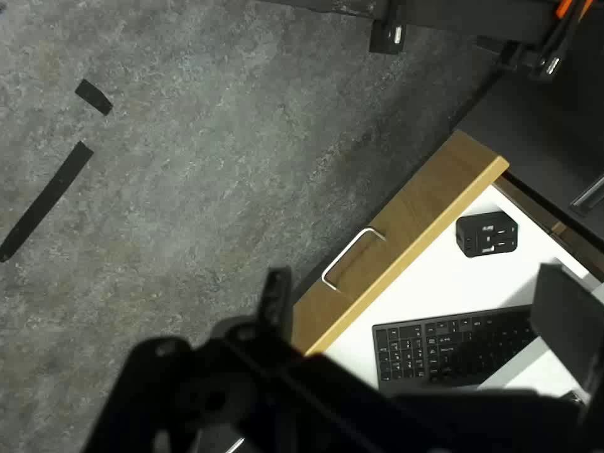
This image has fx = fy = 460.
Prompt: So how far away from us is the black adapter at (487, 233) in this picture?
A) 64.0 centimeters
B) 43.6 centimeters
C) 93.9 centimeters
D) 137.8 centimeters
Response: A) 64.0 centimeters

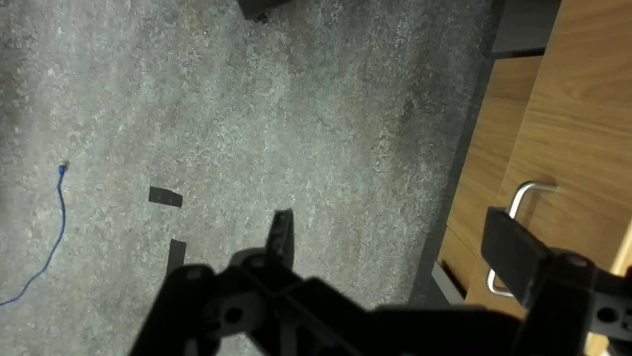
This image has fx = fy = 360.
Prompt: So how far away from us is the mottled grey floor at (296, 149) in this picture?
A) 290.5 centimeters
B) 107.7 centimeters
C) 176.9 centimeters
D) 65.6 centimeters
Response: B) 107.7 centimeters

